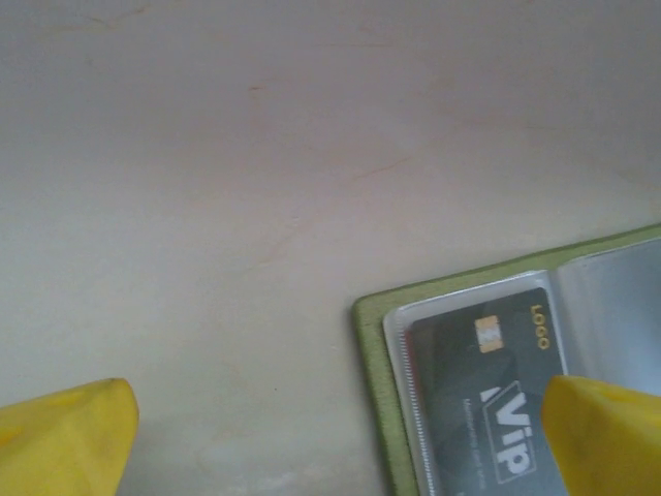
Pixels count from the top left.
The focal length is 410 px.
How far back from the lens is the point at (x=444, y=23)? Answer: Around 15.2 centimeters.
From where this photo was taken, how far away is the point at (x=148, y=60)? Answer: Around 12.8 centimeters.
I'd like the distance from the camera to the point at (x=409, y=311). Answer: Around 13.1 centimeters.
If I'm looking through this camera, how far away is the point at (x=603, y=123)? Answer: Around 16.5 centimeters.
camera to the point at (x=297, y=16) distance pls Answer: Around 14.0 centimeters.
How far away from the viewer does the point at (x=309, y=71) sit? Answer: Around 13.9 centimeters.
